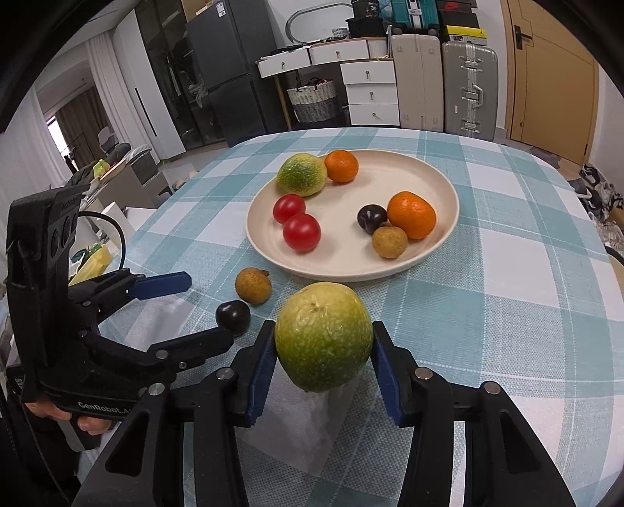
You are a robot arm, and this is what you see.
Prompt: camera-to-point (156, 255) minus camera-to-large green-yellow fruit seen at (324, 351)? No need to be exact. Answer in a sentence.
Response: The depth gap between the large green-yellow fruit seen at (324, 351) and the farther point (156, 255) is 19 cm.

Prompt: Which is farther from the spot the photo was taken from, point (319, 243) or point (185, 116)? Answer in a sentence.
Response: Between point (319, 243) and point (185, 116), the greater distance from the camera belongs to point (185, 116).

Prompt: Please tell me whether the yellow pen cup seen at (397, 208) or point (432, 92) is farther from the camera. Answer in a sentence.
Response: I don't see the yellow pen cup anywhere in the frame.

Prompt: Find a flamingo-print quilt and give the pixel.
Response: I don't see any flamingo-print quilt in this image.

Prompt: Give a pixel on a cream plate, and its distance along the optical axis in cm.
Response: (449, 195), 21 cm

